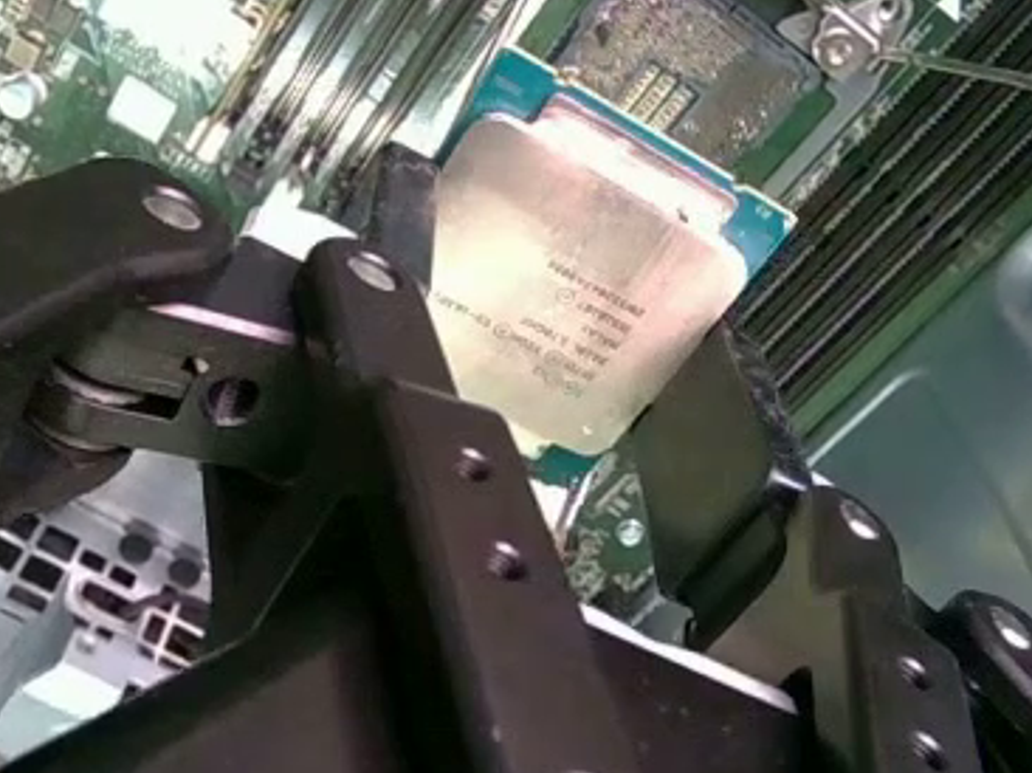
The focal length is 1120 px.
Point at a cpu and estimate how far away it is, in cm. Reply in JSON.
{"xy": [593, 280], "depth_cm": 15.1}
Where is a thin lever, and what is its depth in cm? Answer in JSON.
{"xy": [1027, 83], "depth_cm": 24.0}
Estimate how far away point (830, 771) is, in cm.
8.6
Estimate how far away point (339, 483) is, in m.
0.093
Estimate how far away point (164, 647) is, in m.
0.319
